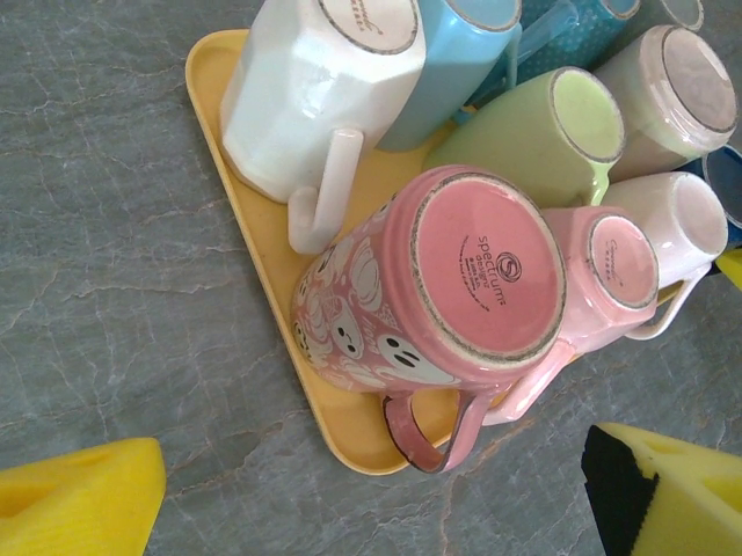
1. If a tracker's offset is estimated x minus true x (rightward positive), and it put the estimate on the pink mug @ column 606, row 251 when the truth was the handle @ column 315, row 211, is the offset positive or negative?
positive
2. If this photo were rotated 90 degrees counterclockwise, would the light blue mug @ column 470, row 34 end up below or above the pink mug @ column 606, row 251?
below
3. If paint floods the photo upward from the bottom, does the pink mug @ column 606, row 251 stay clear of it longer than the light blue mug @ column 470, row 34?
no
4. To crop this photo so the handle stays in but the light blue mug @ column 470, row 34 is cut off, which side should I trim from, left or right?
right
